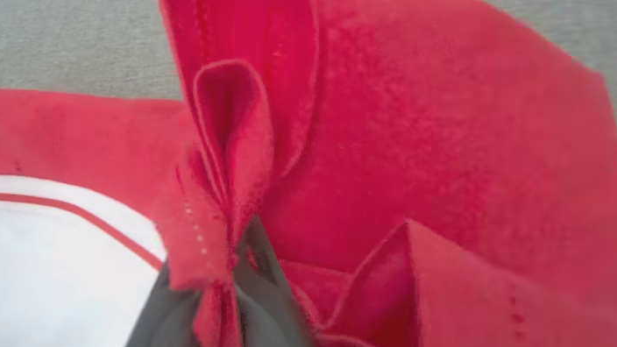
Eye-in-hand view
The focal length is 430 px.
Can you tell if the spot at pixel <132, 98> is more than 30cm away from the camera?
no
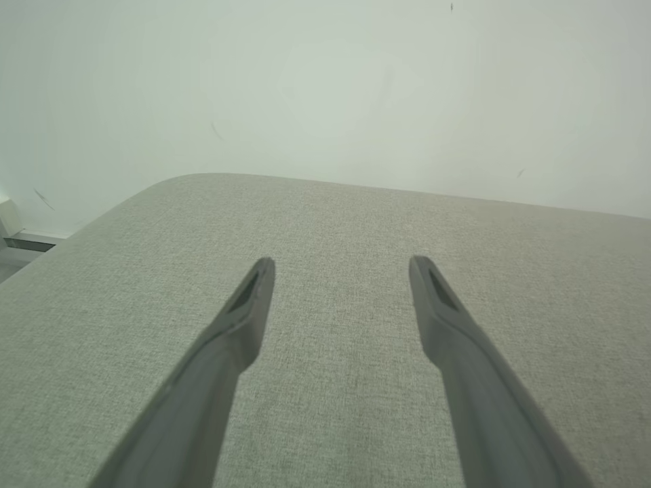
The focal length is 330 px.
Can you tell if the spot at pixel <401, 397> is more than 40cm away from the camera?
no
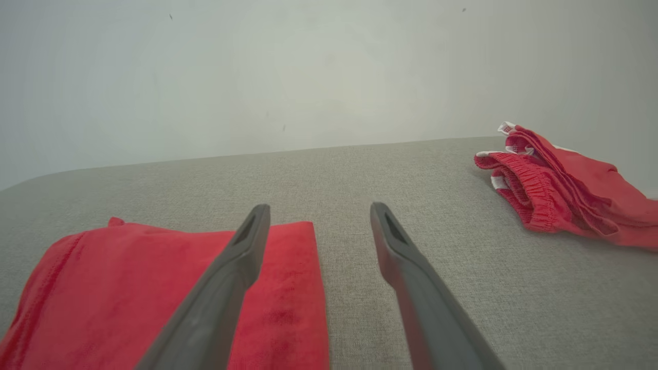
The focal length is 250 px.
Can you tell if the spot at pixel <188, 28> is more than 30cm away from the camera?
yes
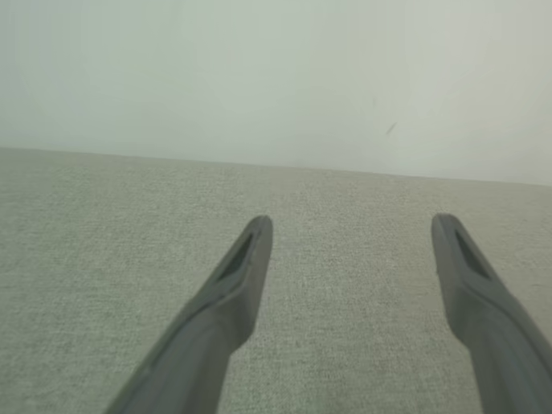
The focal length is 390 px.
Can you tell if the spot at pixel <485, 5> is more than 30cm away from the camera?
yes
